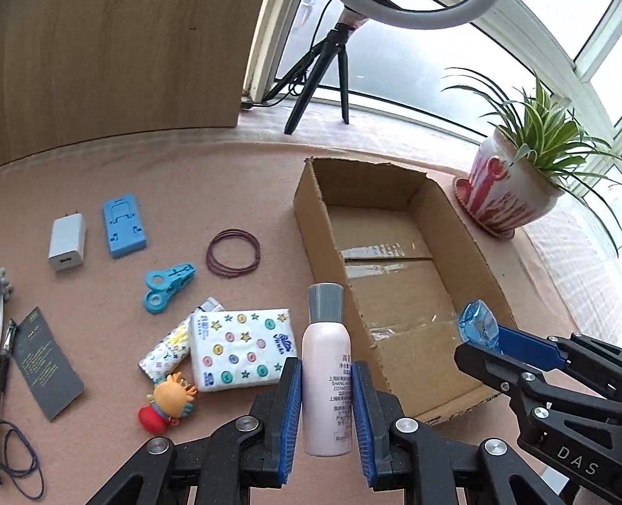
- What's the depth of the surface at <247, 47> in this frame?
- 324 millimeters
- Could you work out the distance between the pink bottle at <325, 385> and the surface at <310, 166>?
- 215 millimeters
- Which object has the greater depth, the pink bottle at <325, 385> or the cardboard box at <310, 230>?
- the cardboard box
- What is the Euclidean distance between the cardboard box at <310, 230> and the surface at <558, 146>?
- 360 millimeters
